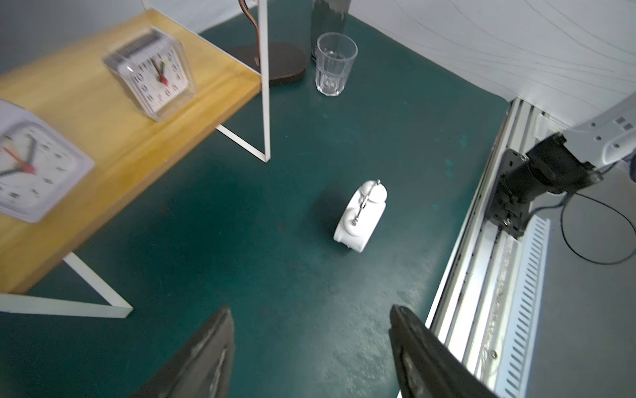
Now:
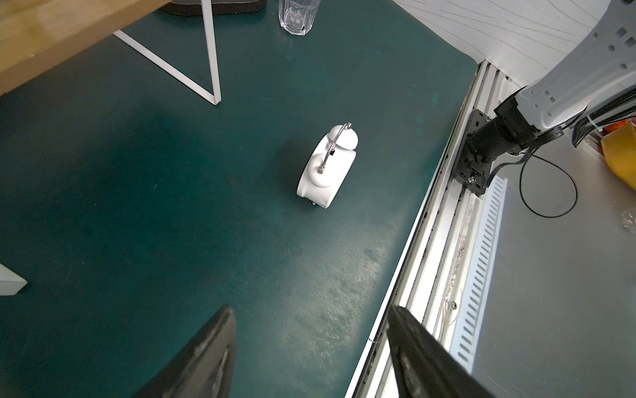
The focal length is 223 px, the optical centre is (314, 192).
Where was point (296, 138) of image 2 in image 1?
[332, 187]
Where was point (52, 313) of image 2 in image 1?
[148, 335]
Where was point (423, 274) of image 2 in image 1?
[458, 319]
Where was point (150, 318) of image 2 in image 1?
hidden
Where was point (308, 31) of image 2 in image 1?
[341, 91]
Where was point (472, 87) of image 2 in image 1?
[504, 126]
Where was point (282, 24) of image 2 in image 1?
[319, 88]
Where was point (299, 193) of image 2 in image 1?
[336, 239]
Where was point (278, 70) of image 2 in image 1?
[316, 127]
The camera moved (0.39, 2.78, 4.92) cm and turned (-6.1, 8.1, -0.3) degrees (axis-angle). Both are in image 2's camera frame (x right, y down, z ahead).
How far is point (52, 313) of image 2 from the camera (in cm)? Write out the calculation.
Match in image 1: (148, 335)
Lens distortion: small, but non-square pixels can throw off triangulation
Depth ~ 21.5 cm
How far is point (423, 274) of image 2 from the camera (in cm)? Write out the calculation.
Match in image 1: (458, 319)
Lens distortion: small, but non-square pixels can throw off triangulation
Depth ~ 33.3 cm
